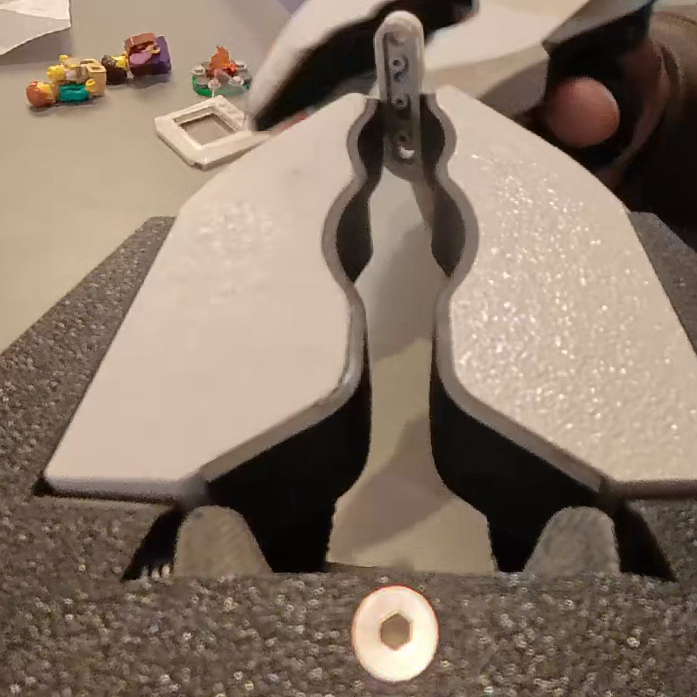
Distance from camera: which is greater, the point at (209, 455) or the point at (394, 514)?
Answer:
The point at (394, 514) is farther.
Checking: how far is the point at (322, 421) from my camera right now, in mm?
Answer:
I'd say 74 millimetres.
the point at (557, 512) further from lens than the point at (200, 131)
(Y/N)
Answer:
N
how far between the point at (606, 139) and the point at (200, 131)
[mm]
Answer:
220 millimetres or so.
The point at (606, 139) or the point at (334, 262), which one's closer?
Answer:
The point at (334, 262), it seems.
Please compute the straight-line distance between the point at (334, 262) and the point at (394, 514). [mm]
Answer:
My estimate is 144 millimetres.
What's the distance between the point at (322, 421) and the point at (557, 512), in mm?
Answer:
About 23 millimetres, straight-line.
